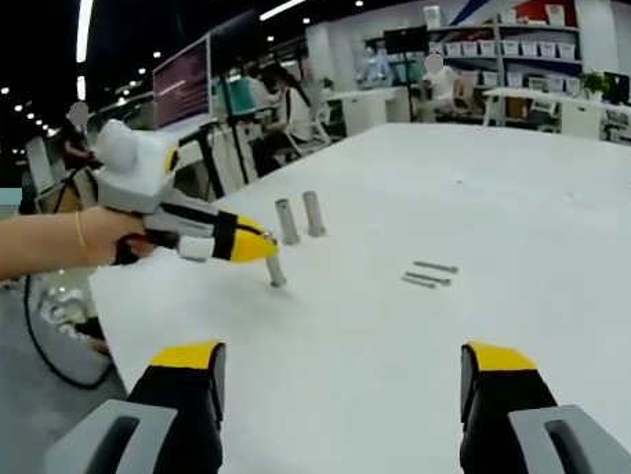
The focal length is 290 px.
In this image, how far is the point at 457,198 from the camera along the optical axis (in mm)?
442

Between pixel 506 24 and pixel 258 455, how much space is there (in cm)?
540.7

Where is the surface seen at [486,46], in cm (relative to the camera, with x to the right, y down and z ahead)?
(277.5, -309.9, 343.9)

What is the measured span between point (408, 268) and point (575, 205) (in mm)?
328

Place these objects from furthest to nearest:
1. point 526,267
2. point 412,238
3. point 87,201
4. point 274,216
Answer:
point 87,201 > point 274,216 > point 412,238 > point 526,267

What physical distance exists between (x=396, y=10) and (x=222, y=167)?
15.679 ft

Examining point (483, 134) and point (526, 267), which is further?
point (483, 134)

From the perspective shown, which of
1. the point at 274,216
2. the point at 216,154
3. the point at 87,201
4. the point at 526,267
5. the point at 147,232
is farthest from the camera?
the point at 87,201

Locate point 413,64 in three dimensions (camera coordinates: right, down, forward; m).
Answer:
(1.345, -2.398, 3.412)

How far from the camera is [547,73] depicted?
292.2cm

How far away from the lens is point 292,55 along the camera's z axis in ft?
17.690

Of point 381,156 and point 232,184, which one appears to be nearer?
point 381,156

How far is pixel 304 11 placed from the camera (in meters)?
4.802

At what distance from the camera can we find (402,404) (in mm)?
183

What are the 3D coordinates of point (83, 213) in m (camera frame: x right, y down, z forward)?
(-0.210, -0.017, 0.203)

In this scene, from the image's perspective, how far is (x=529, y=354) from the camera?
0.179 metres

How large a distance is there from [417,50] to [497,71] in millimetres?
1735

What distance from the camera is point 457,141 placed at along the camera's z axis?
746 mm

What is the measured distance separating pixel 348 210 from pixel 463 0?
18.583ft

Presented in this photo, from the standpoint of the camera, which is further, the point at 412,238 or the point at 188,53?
the point at 188,53

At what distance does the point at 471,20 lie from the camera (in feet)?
11.601

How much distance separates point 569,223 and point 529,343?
24.4 centimetres

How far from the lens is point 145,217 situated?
0.224 meters
